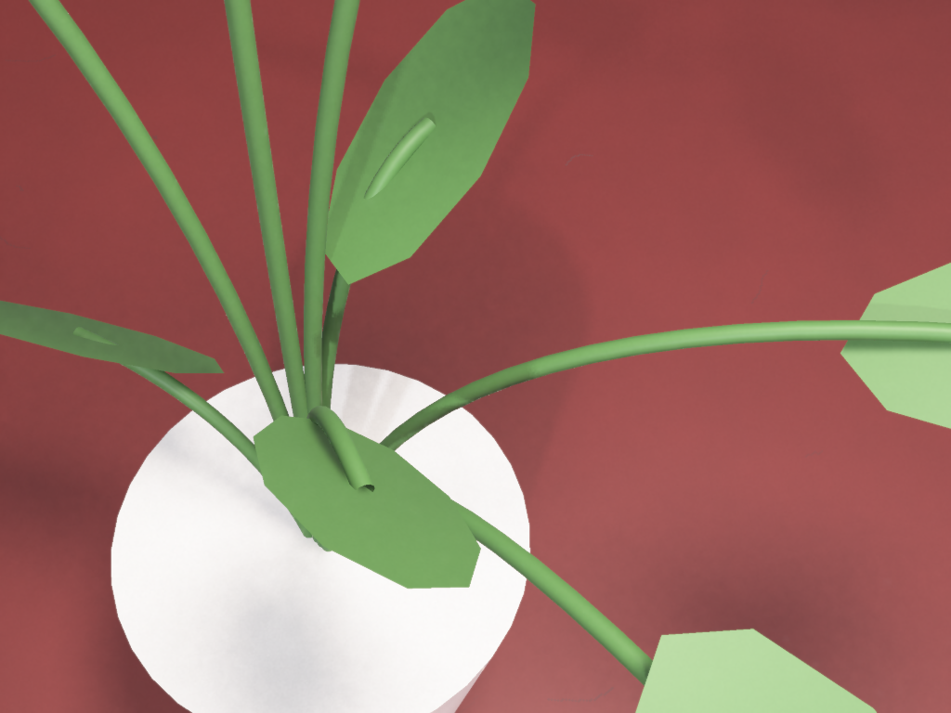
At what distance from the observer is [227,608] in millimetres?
339

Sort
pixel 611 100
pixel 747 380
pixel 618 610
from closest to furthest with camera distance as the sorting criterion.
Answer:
pixel 618 610
pixel 747 380
pixel 611 100

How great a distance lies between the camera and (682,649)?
18.9 cm

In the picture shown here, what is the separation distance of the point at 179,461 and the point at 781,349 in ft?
0.868

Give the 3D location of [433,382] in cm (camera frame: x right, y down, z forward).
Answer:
(-1.7, 1.1, 50.4)

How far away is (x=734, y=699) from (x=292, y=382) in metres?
0.131

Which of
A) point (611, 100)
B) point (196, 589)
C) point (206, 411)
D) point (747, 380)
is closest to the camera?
point (206, 411)

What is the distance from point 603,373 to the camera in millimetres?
509

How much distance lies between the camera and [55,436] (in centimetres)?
48.6

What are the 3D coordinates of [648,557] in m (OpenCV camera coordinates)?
(0.064, 0.075, 0.464)

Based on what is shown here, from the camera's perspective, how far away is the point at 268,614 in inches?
13.31

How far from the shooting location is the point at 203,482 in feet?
1.180

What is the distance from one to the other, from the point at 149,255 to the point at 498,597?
26.6 centimetres

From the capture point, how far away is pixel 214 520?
0.353 m

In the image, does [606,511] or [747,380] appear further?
[747,380]

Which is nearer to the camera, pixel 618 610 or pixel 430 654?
pixel 430 654

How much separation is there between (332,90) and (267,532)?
173 millimetres

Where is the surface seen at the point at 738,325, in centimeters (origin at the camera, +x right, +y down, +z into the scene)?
(5.2, -0.6, 24.8)

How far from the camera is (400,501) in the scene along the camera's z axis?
225 millimetres

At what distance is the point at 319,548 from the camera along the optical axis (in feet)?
1.145

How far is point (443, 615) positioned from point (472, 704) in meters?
0.106

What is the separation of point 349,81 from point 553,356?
0.367 m

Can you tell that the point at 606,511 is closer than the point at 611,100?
Yes
